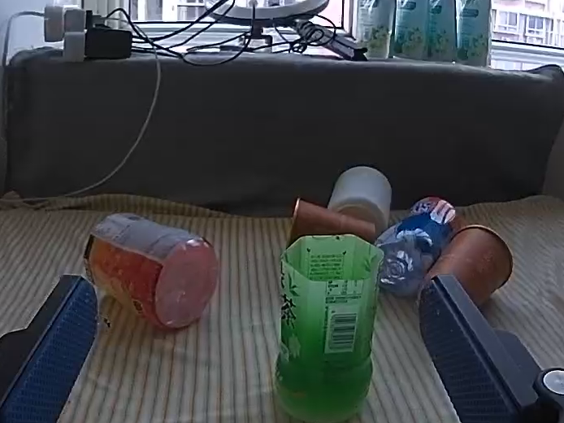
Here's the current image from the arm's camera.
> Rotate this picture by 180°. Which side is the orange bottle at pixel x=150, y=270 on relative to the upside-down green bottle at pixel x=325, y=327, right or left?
right
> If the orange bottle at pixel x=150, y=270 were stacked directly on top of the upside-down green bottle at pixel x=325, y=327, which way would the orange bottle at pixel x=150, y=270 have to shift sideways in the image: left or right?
right
